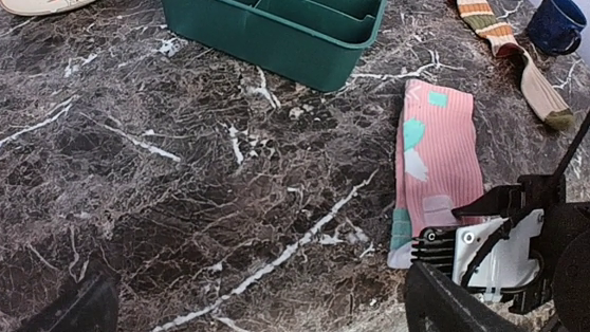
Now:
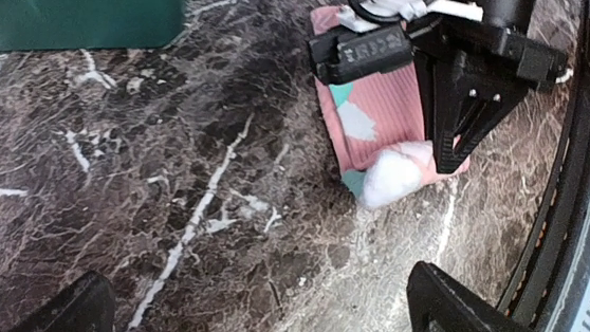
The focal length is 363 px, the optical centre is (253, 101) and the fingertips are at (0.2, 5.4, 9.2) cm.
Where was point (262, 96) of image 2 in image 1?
[387, 159]
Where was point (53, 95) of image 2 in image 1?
[224, 93]
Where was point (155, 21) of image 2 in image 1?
[329, 73]
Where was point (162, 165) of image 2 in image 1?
[301, 181]
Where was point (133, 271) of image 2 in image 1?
[253, 251]
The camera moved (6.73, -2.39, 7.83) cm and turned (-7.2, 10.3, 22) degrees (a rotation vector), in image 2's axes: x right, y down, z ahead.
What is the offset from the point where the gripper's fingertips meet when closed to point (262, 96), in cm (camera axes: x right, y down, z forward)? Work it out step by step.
Match in image 1: (387, 159)
Lens distortion: too large to triangulate
Depth by eye ~ 28.2 cm
Right of the camera = (x - centre x) * depth / focal length = (262 - 253) * 28.2 / 363 = 0.7 cm
Down from the camera = (y - centre y) * depth / focal length = (96 - 101) * 28.2 / 363 = -0.4 cm
Offset = (right, down, depth) - fingertips = (0.7, -0.4, 28.2) - (0.2, 5.4, 9.2) = (0.5, -5.8, 19.0) cm
Between the fingers? no
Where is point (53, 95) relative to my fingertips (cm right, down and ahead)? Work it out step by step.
Match in image 1: (224, 93)
Lens distortion: too large to triangulate
Depth by eye ~ 27.6 cm
Right of the camera ~ -16.9 cm
Down from the camera ~ -0.5 cm
Offset = (right, down, depth) - fingertips = (-16.9, -0.5, 27.6) - (0.2, 5.4, 9.2) = (-17.1, -5.9, 18.4) cm
Between the fingers? no
